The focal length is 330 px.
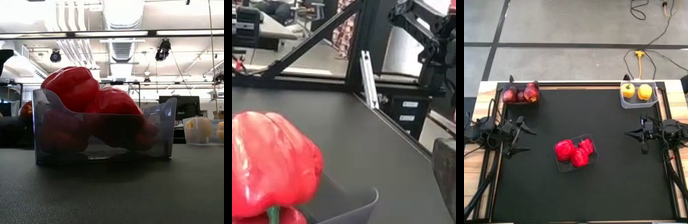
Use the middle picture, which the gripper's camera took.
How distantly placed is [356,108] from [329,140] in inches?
7.40

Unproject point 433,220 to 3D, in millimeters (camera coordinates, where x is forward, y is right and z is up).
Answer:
(414, 104, -129)

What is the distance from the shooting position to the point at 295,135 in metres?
0.259

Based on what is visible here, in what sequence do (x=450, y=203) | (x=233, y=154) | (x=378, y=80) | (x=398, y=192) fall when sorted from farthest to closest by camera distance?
(x=378, y=80), (x=398, y=192), (x=233, y=154), (x=450, y=203)

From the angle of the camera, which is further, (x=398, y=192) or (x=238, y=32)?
(x=238, y=32)

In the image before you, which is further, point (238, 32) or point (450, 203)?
point (238, 32)

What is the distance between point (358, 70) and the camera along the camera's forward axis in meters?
0.831

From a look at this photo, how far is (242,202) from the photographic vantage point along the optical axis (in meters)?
0.220

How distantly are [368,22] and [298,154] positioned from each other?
611 mm

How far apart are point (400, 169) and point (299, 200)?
0.304 metres

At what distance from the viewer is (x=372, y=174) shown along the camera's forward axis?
48.8 cm

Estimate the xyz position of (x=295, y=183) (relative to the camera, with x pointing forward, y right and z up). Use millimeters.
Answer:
(236, -36, -52)

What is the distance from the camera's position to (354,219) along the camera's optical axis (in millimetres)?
270

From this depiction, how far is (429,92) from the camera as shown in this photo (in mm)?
945

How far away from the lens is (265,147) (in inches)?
9.13

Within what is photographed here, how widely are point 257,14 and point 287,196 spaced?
39.7 cm

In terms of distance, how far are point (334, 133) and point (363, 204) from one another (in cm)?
30.6

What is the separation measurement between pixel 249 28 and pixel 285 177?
1.271 ft

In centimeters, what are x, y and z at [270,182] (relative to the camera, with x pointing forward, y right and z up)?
(22.5, -5.2, -4.9)

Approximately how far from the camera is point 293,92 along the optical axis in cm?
75.5

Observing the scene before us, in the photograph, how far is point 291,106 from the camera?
67.2cm

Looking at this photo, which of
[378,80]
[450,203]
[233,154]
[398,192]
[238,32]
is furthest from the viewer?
[378,80]

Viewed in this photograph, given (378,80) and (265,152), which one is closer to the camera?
(265,152)
